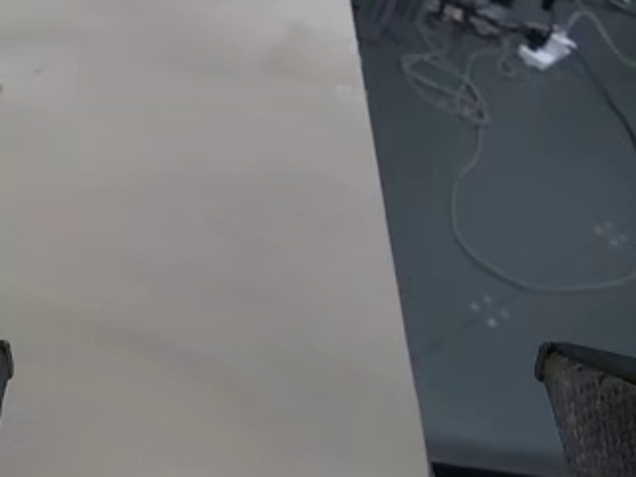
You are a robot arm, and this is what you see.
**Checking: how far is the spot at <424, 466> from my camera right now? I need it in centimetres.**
28.9 centimetres

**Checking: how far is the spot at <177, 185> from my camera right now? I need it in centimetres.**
35.0 centimetres

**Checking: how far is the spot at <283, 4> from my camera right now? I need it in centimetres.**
50.1 centimetres

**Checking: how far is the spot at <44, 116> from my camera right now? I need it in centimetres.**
35.2 centimetres

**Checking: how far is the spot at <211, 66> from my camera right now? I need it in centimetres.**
42.6 centimetres

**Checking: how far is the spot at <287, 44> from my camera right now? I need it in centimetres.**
46.9 centimetres

